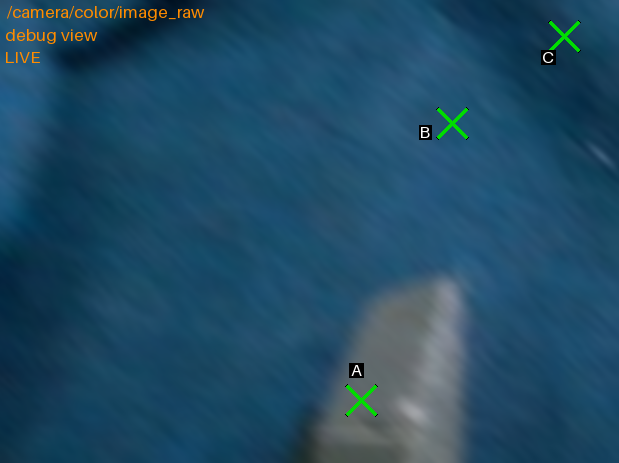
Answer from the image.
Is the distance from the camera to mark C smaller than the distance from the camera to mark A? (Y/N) N
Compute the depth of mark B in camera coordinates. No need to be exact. ~18 cm
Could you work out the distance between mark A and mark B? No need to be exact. ~11 cm
